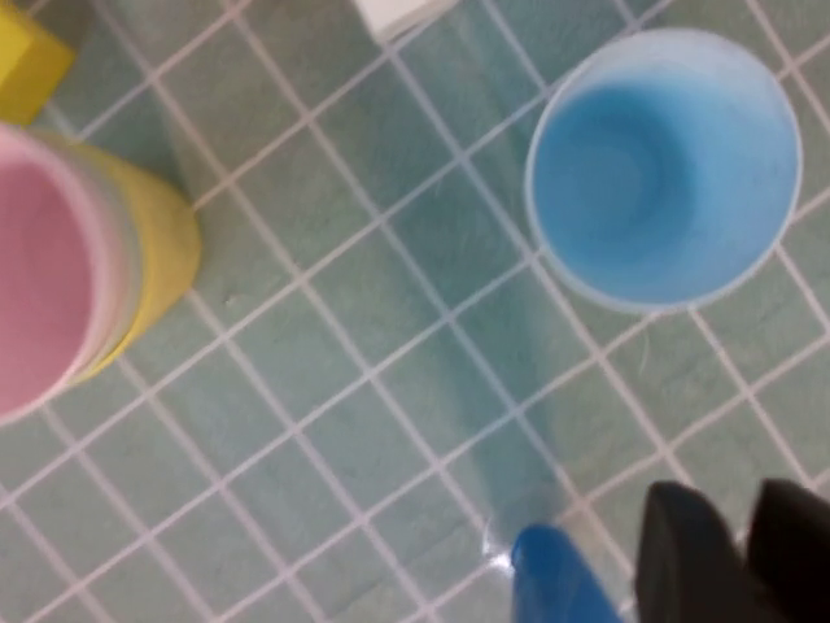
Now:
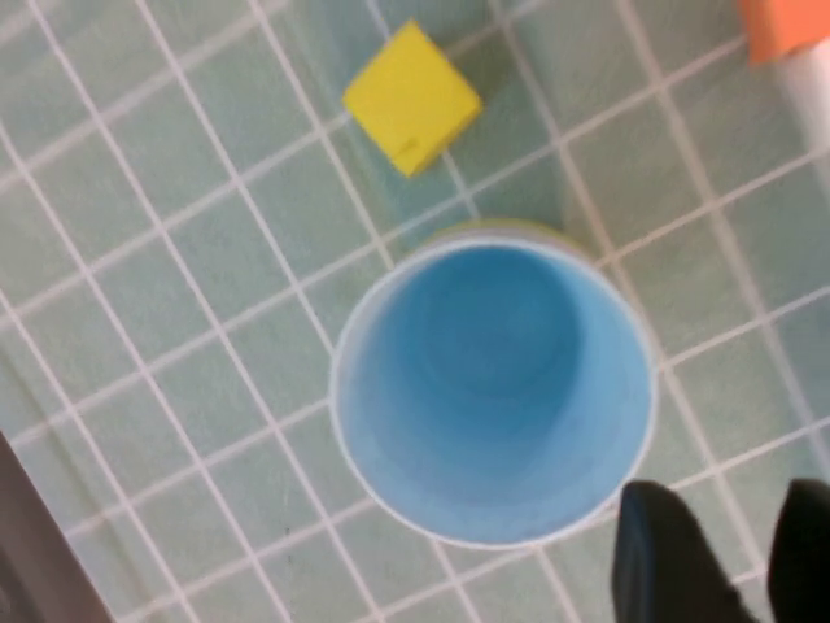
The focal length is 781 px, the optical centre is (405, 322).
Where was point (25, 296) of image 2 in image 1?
out of view
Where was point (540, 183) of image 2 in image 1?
[145, 119]
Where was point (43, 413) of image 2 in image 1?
out of view
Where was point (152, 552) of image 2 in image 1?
out of view
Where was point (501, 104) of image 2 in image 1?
[89, 47]
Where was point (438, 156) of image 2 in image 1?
[41, 108]
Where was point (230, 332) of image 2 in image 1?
out of view
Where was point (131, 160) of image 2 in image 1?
out of view
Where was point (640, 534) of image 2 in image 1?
on the gripper
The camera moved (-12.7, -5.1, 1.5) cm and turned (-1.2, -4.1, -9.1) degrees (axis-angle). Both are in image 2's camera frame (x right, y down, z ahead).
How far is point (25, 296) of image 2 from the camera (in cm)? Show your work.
Same point in image 1: out of view, so can't triangulate
Estimated depth ≈ 37.1 cm
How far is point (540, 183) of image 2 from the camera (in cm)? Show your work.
Same point in image 1: (145, 119)
Lens distortion: small
Corrected for the turn = (145, 119) rotated by (1.2, 4.1, 9.1) degrees = (240, 72)
Shift in x = 240 − 540 = -300 px
Pixels from centre = 240 − 405 = -165 px
Depth = (focal length × move right − pixels from centre × move ahead) ÷ shift = (781 × (-12.7) − (-165) × 1.5) ÷ (-300) = (-9918.7 − (-247.5)) ÷ (-300) = -9671.2 ÷ (-300) = 32.2 cm
